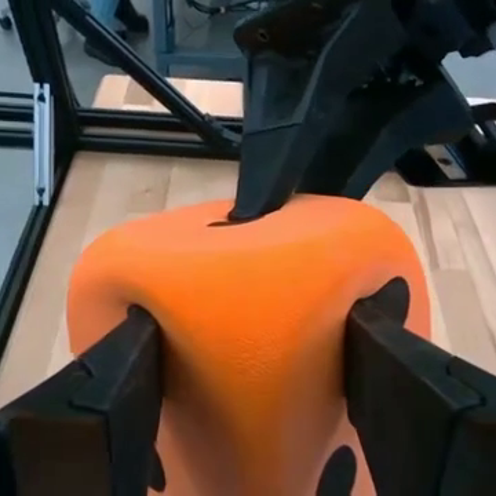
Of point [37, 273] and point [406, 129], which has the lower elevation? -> point [37, 273]
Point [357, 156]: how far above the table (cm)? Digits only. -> 34.2
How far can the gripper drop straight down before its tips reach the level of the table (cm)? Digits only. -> 34.0
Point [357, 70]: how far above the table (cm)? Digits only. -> 35.9
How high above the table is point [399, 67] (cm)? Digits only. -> 35.5
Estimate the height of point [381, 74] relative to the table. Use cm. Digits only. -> 35.5
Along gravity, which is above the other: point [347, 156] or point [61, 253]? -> point [347, 156]
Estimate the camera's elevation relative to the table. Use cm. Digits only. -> 44.0
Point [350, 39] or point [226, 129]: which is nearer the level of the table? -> point [226, 129]
